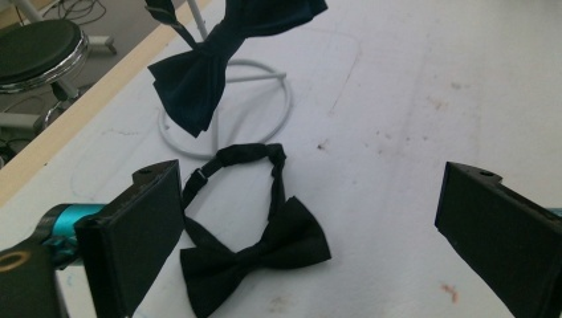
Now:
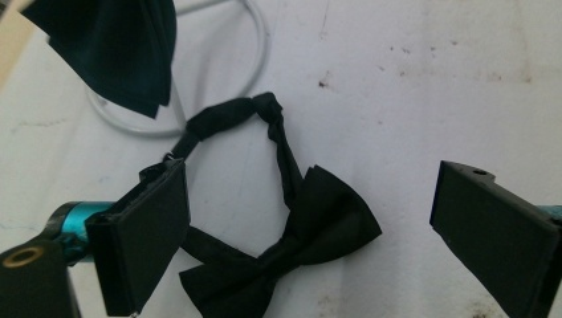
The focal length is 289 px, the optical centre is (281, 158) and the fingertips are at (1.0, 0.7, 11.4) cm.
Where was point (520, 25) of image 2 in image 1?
[477, 136]
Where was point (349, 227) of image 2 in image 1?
[307, 246]
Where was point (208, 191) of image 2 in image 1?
[218, 202]
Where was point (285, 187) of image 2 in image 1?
[271, 210]
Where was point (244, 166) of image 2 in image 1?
[248, 190]
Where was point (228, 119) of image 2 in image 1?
[246, 156]
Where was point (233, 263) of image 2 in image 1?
[219, 251]
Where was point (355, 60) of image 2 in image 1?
[349, 135]
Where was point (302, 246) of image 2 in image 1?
[270, 251]
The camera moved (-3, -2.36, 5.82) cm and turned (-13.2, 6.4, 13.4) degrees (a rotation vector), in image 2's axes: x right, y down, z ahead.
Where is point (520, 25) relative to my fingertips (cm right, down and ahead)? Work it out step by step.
Match in image 1: (477, 136)
Lens distortion: small
Without the rotation = (477, 136) rotated by (13.2, -6.4, -13.4) degrees = (426, 29)
Disparity in x = 426 - 520 = -94 px
Pixels from centre = 426 - 281 = 145 px
Depth = (focal length * move right - pixels from centre * move ahead) / disparity = (289 * (-3) - 145 * 5.82) / (-94) = (-867 - 843.9) / (-94) = -1710.9 / (-94) = 18.2 cm
Right of the camera: about 15.2 cm
Down from the camera: about -8.5 cm
From the fingertips = (right, down, depth) - fingertips = (15.2, -8.5, 18.2) - (1.0, 0.7, 11.4) = (14.2, -9.2, 6.8) cm
Would the fingertips close on that exact spot? no
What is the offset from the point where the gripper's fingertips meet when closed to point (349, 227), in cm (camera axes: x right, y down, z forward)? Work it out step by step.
Match in image 1: (307, 246)
Lens distortion: small
Without the rotation = (307, 246) rotated by (13.2, -6.4, -13.4) degrees = (286, 173)
Disparity in x = 286 - 349 = -63 px
Pixels from centre = 286 - 281 = 5 px
Depth = (focal length * move right - pixels from centre * move ahead) / disparity = (289 * (-3) - 5 * 5.82) / (-63) = (-867 - 29.1) / (-63) = -896.1 / (-63) = 14.2 cm
Right of the camera = (x - centre x) * depth / focal length = (349 - 281) * 14.2 / 289 = 3.3 cm
Down from the camera = (y - centre y) * depth / focal length = (227 - 158) * 14.2 / 289 = 3.4 cm
From the fingertips = (right, down, depth) - fingertips = (3.3, 3.4, 14.2) - (1.0, 0.7, 11.4) = (2.3, 2.7, 2.8) cm
Would the fingertips close on that exact spot? no
